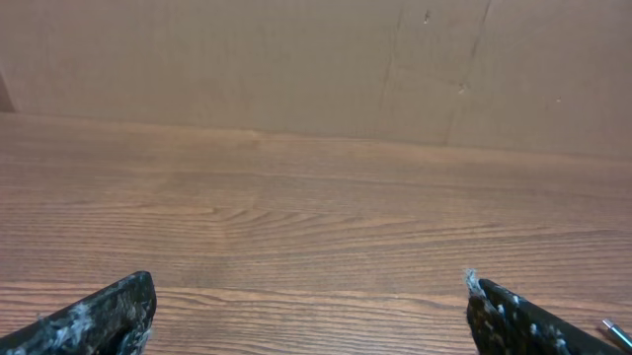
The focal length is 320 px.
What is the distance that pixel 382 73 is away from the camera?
0.57 meters

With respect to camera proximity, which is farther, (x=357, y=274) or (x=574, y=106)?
(x=574, y=106)

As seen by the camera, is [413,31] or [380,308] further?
[413,31]

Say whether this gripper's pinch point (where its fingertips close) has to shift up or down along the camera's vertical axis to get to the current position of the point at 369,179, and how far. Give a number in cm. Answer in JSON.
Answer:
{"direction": "up", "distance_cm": 3.1}

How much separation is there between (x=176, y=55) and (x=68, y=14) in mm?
170

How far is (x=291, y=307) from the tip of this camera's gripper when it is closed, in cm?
20.6

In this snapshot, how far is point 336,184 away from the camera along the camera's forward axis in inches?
18.55

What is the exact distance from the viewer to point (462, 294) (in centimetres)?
31.4

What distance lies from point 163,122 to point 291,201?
34.1cm

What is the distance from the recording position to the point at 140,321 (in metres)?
0.09

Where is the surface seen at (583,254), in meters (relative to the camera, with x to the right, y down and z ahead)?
(0.323, 0.093, 0.385)

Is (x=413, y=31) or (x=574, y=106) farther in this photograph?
(x=574, y=106)

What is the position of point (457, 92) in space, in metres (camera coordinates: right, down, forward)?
(0.262, -0.160, 0.596)

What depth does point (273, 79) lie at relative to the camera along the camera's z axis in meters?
0.57

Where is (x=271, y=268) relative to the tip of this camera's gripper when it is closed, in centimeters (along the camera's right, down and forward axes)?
(-4.5, 5.7, 22.5)

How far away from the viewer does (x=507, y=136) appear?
64.3 cm

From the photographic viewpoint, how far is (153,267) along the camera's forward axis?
0.31 m

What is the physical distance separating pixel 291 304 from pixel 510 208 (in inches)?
13.93

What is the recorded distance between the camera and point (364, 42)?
1.798 ft

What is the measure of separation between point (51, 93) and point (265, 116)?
0.38m

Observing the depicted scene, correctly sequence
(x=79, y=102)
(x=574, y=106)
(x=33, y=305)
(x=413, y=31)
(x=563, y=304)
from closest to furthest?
(x=33, y=305), (x=563, y=304), (x=413, y=31), (x=79, y=102), (x=574, y=106)

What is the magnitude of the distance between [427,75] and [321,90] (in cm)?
19.3

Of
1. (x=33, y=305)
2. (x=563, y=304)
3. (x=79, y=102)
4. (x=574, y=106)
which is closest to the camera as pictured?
(x=33, y=305)

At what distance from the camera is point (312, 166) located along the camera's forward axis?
1.683ft

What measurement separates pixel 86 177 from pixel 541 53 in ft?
2.49

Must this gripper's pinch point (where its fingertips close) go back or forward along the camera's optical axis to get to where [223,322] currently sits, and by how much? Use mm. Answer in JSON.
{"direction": "forward", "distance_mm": 169}

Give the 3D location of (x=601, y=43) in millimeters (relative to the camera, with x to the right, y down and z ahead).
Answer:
(504, -238, 563)
